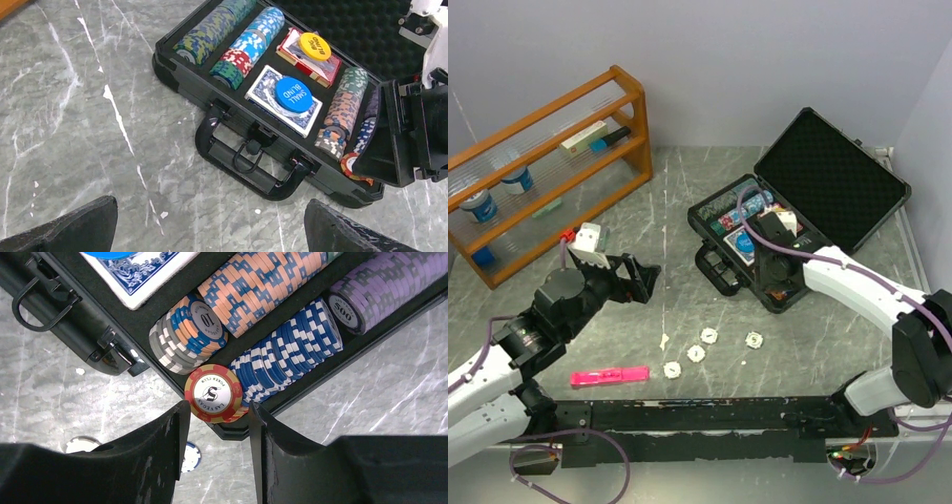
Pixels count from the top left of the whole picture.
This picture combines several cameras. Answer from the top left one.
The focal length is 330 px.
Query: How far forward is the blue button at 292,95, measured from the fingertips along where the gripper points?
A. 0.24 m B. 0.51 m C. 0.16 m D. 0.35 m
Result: A.
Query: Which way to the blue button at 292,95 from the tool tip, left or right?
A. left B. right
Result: B.
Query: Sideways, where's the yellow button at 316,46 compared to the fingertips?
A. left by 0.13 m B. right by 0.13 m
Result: B.
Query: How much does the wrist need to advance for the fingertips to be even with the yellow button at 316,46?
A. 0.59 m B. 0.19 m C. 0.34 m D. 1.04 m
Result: C.
